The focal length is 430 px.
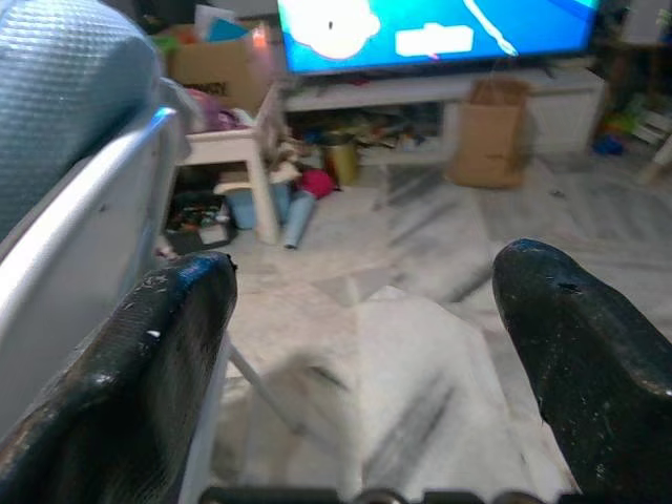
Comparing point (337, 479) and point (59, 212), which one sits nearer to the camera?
point (59, 212)

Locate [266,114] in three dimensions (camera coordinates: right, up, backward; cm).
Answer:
(-22.7, 42.7, -134.5)

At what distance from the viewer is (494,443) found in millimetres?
869

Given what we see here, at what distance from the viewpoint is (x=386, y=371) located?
102.3 centimetres

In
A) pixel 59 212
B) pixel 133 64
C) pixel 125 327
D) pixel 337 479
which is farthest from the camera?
pixel 337 479

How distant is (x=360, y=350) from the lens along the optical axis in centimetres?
107.7

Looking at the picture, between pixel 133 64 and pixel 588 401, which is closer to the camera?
pixel 588 401

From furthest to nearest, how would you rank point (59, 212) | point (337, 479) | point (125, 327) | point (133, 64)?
point (337, 479)
point (133, 64)
point (59, 212)
point (125, 327)

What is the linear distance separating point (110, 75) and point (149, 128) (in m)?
0.053

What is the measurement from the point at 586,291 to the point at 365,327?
1081mm

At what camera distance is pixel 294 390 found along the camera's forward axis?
3.303 ft

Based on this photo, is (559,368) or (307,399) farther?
(307,399)

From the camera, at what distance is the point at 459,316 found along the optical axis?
3.722ft

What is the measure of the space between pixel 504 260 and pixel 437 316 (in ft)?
3.546

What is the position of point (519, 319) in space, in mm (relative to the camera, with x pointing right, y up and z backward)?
(38, -14, -89)

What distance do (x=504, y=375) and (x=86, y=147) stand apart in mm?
949

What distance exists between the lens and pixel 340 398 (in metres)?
0.979

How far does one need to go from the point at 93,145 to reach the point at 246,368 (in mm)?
547

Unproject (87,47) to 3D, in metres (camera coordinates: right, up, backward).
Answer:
(-0.183, 0.149, -0.313)

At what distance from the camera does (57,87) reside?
0.941 ft

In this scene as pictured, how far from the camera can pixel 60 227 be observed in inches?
10.28

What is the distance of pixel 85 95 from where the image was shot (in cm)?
30.6

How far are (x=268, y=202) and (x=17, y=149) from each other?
3.638ft
